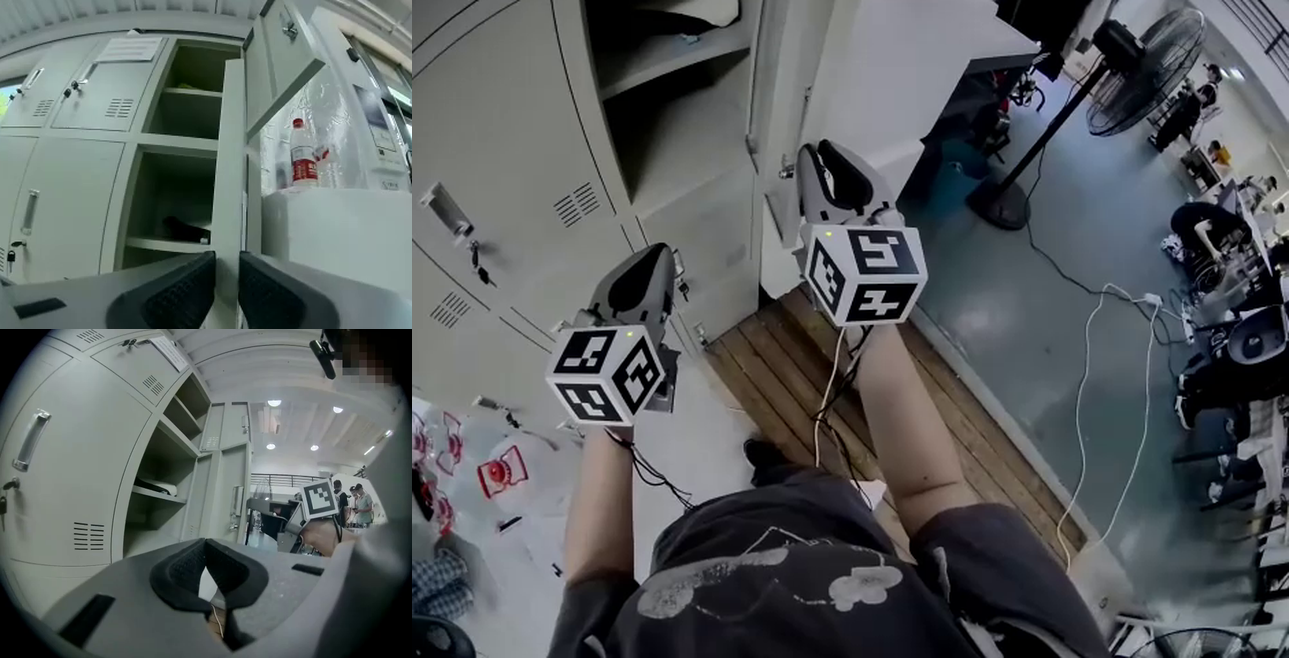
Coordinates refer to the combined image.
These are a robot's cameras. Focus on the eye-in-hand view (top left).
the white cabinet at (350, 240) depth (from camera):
27.4 centimeters
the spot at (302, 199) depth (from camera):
30.6 centimeters
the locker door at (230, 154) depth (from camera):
12.7 centimeters
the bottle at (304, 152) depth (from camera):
40.7 centimeters
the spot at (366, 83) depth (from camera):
126.2 centimeters
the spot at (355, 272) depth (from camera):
24.9 centimeters
